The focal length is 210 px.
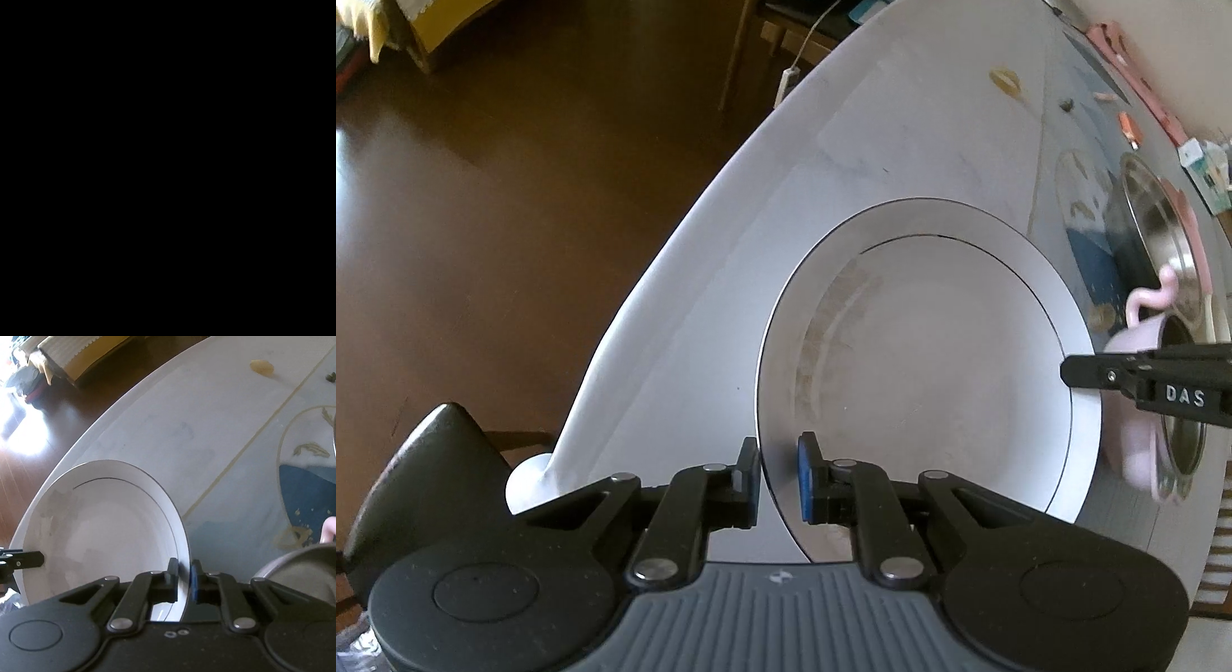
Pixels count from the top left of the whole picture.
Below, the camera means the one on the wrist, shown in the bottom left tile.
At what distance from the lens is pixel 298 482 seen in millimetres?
192

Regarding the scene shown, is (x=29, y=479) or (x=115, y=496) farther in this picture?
(x=29, y=479)

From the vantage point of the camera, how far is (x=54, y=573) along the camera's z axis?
0.586 feet

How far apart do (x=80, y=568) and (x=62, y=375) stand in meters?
1.673

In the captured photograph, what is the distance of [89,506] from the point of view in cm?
18.4

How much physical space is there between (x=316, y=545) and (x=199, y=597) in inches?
3.36

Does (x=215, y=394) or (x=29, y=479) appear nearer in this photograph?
(x=215, y=394)

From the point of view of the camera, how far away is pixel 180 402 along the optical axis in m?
0.253

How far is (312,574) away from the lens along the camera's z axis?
0.434ft

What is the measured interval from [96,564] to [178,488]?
11.3 cm

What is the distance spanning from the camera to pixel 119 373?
4.609ft

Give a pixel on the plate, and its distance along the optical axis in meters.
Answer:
(99,526), 0.184 meters

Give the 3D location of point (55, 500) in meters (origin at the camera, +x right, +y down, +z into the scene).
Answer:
(-0.111, -0.005, 0.184)

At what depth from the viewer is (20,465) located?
4.656 feet

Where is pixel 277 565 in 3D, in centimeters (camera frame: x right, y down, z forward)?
(6.7, 3.8, 11.2)

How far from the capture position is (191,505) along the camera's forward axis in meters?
0.211

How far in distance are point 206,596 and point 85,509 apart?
0.142 metres

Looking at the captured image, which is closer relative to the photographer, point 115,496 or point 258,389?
point 115,496
